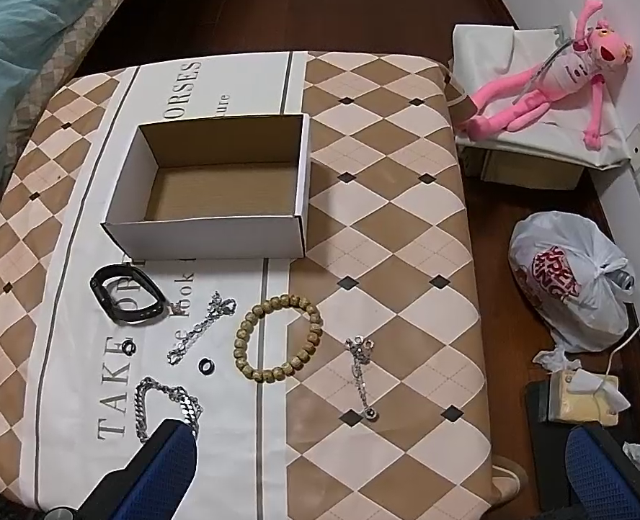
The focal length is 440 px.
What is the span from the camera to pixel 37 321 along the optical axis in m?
0.40

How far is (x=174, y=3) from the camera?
148.3cm

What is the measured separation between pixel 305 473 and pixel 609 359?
0.75 meters

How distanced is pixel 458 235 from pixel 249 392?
24.7 centimetres

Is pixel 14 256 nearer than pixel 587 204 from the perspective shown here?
Yes

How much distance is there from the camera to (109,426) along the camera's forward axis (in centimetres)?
34.9

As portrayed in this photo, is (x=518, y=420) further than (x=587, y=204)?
No

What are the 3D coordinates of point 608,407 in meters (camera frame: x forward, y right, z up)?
(0.653, 0.521, -0.264)

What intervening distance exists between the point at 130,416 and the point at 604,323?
78.6 centimetres

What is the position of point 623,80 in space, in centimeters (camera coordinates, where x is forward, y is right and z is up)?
(72.0, 61.8, 40.0)

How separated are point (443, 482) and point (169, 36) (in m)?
1.56

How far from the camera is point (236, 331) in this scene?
38.8 centimetres

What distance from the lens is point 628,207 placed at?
2.498ft

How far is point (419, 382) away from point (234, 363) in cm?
15.9

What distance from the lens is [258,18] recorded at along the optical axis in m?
1.38

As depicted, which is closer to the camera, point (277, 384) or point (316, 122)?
point (277, 384)

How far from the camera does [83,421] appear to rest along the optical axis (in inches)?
13.83

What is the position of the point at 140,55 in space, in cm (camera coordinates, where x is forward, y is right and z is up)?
(131.8, -62.5, 69.7)

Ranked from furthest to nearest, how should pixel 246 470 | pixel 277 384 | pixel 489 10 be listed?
pixel 489 10 > pixel 277 384 > pixel 246 470

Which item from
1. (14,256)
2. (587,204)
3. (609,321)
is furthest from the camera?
(587,204)

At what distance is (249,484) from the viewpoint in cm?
32.6

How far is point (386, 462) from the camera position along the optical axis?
330mm

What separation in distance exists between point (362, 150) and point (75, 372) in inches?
14.80
